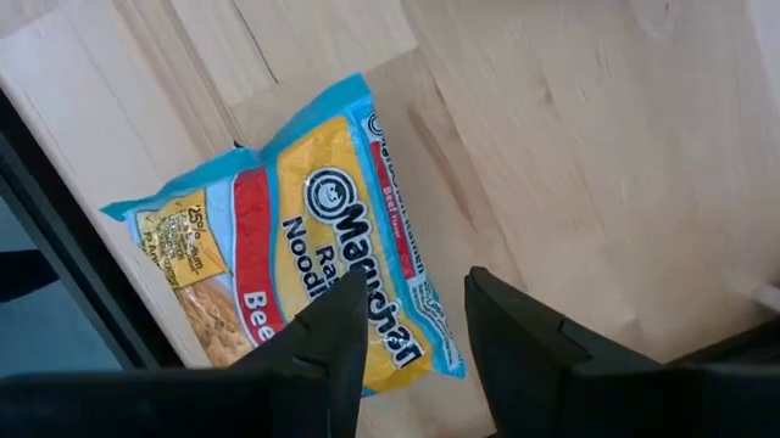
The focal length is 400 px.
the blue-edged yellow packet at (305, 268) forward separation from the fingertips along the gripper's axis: 47 millimetres
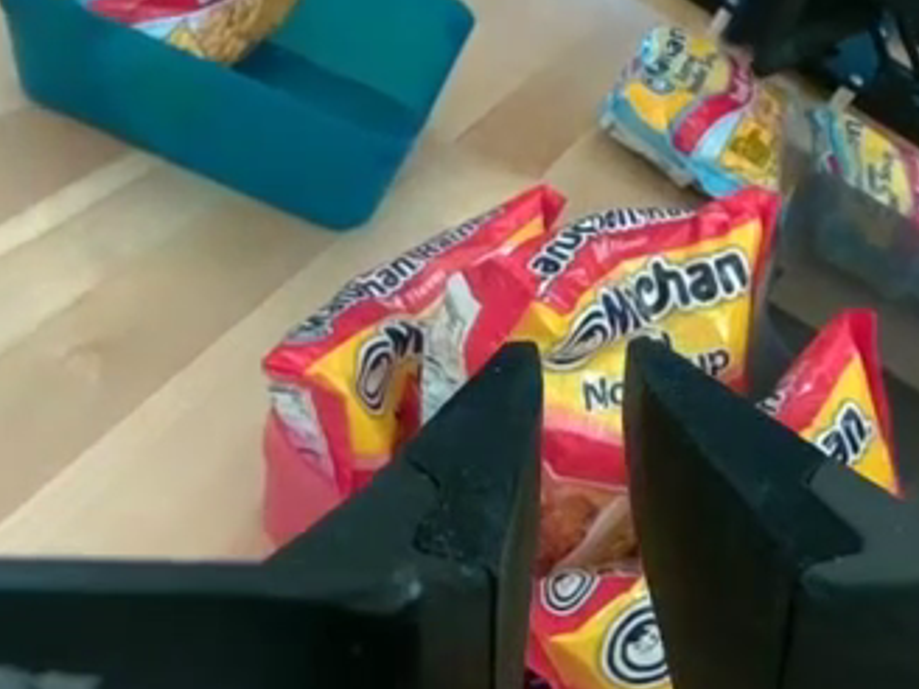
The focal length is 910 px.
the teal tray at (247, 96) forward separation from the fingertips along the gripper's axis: 261 millimetres
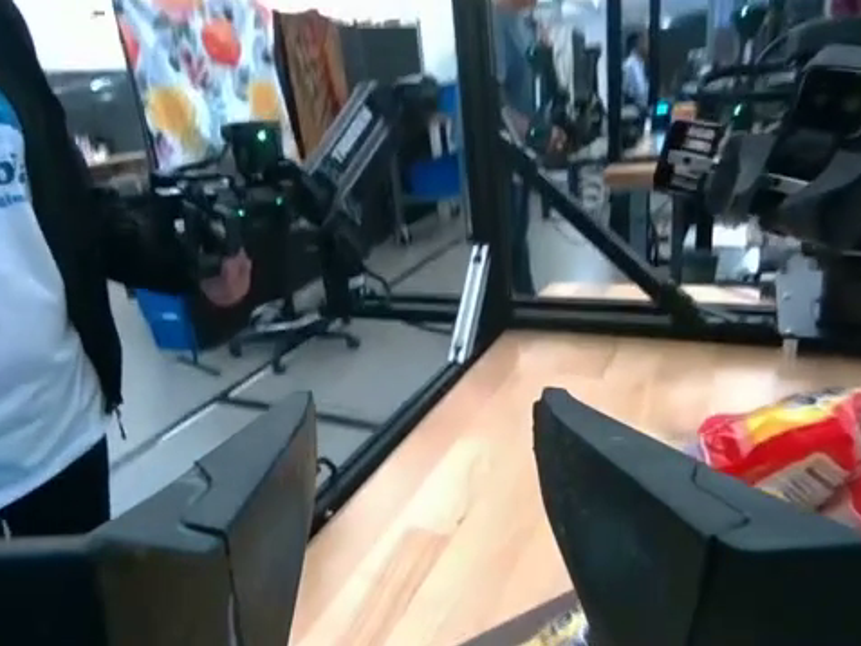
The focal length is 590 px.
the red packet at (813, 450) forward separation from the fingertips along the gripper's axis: 110 millimetres
